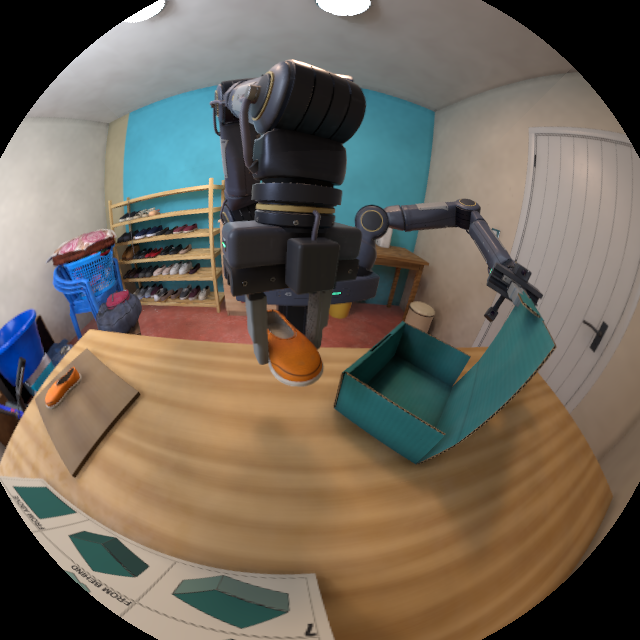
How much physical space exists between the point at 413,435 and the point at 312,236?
0.24 meters

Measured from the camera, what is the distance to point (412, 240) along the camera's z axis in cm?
218.9

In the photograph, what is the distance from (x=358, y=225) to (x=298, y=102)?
574 mm

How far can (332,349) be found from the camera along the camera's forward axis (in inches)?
16.97

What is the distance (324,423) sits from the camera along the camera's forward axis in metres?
0.28

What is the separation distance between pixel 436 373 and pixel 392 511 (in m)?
0.27

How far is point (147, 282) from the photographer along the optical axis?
7.078ft

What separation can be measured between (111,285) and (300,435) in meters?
2.27

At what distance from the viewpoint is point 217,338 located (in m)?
1.73

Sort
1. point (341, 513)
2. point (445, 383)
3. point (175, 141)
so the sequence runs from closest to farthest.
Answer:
point (341, 513) → point (445, 383) → point (175, 141)

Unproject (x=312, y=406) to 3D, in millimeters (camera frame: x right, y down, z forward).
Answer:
(-11, 131, 309)

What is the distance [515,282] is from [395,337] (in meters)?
0.25

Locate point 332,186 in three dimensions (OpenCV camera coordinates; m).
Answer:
(0.009, -0.098, 0.138)

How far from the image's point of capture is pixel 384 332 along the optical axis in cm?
208.1

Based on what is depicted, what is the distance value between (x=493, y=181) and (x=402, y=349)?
5.297ft

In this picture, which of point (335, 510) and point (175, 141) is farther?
point (175, 141)

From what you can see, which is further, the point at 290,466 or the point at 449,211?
the point at 449,211

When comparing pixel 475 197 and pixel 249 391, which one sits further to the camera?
pixel 475 197

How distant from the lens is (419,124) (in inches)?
56.94

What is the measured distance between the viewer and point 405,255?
6.098 feet

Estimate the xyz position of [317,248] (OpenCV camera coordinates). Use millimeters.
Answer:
(-2, -46, 133)

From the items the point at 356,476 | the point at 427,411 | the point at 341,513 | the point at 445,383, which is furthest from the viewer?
the point at 445,383

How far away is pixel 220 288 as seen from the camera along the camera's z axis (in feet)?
7.64
